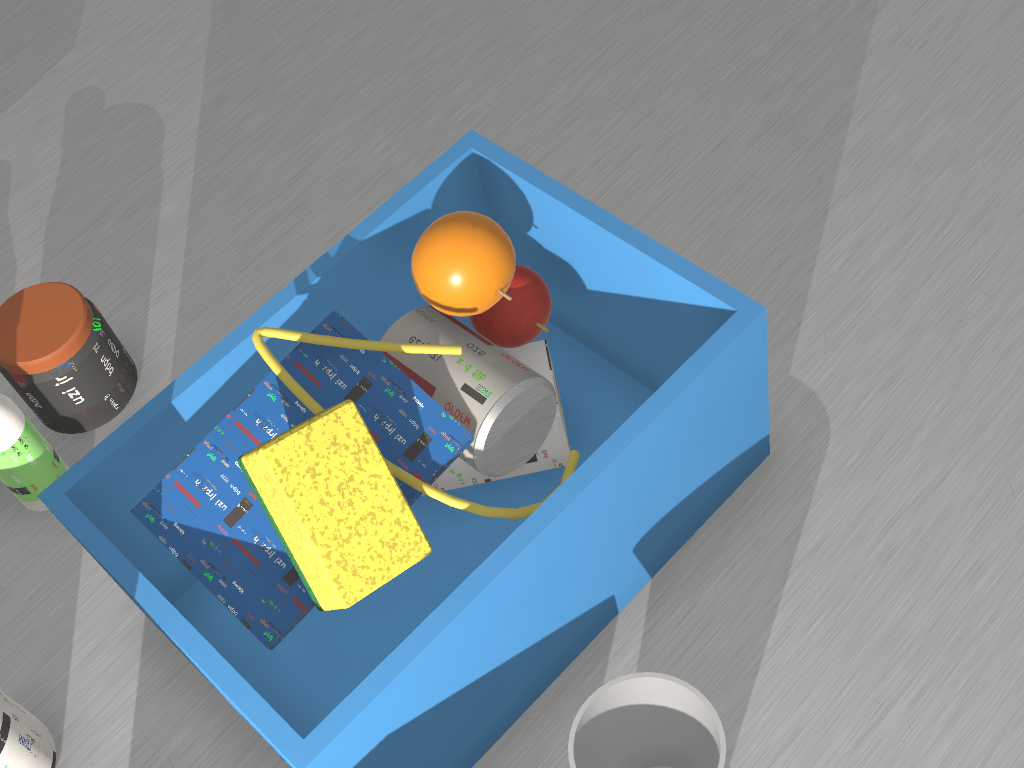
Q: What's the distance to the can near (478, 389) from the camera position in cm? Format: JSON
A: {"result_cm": 84.6}
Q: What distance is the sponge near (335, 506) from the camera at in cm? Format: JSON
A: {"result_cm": 76.5}
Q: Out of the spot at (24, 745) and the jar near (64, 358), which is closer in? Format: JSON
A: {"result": "spot at (24, 745)"}
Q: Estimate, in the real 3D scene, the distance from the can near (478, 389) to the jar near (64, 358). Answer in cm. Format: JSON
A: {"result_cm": 34.8}
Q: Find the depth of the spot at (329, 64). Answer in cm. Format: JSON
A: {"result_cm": 127.1}
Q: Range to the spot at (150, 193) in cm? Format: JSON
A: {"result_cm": 121.2}
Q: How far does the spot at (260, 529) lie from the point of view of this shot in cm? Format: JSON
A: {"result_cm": 81.7}
